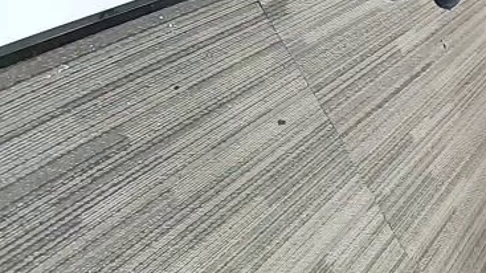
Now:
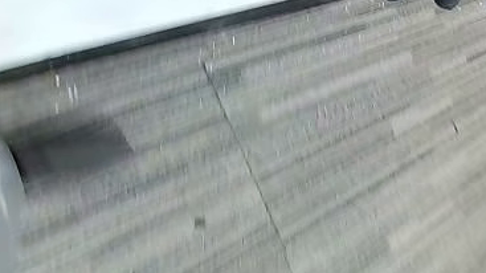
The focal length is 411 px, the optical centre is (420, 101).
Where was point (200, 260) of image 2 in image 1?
[287, 150]
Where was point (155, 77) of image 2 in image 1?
[227, 11]
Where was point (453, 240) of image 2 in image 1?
[456, 133]
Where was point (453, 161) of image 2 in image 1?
[446, 71]
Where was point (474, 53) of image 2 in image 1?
out of view
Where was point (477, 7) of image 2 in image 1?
out of view
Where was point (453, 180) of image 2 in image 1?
[448, 87]
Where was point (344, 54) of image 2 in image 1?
out of view
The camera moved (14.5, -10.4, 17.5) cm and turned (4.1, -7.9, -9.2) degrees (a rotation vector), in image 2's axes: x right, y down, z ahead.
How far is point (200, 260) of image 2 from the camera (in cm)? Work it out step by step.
In image 1: (287, 150)
Lens distortion: small
Without the rotation = (287, 150) rotated by (-4.1, 7.9, 9.2) degrees = (338, 161)
Shift in x = 338 - 200 = 138 px
Pixels from centre = 338 - 420 = -82 px
Depth = (focal length × move right - pixels from centre × move ahead) / shift = (411 × 14.5 - (-82) × 17.5) / 138 = (5959.5 - (-1435)) / 138 = 7394.5 / 138 = 53.6 cm
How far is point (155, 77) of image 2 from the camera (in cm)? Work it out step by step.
In image 1: (227, 11)
Lens distortion: small
Without the rotation = (227, 11) rotated by (-4.1, 7.9, 9.2) degrees = (308, 22)
Shift in x = 308 - 155 = 153 px
Pixels from centre = 308 - 420 = -112 px
Depth = (focal length × move right - pixels from centre × move ahead) / shift = (411 × 14.5 - (-112) × 17.5) / 153 = (5959.5 - (-1960)) / 153 = 7919.5 / 153 = 51.8 cm
